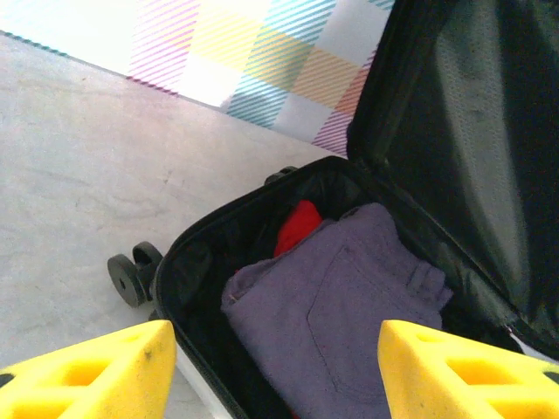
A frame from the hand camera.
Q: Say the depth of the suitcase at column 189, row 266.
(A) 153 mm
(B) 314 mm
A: (B)
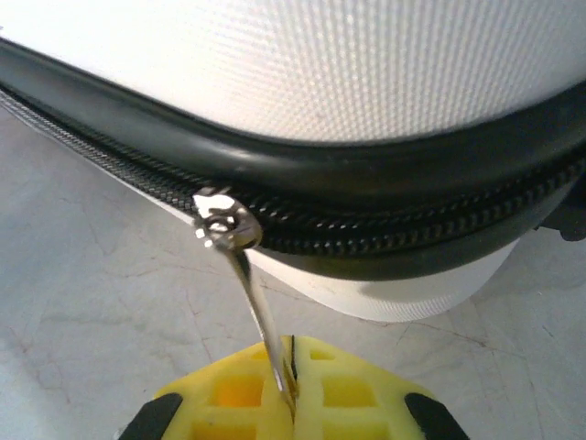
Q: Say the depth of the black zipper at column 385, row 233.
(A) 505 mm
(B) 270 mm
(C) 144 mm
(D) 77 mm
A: (D)
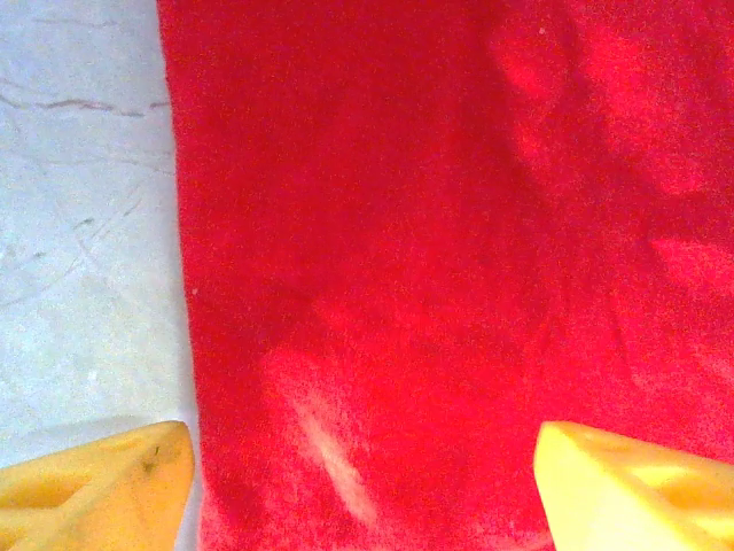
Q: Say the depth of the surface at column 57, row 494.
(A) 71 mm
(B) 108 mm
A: (A)
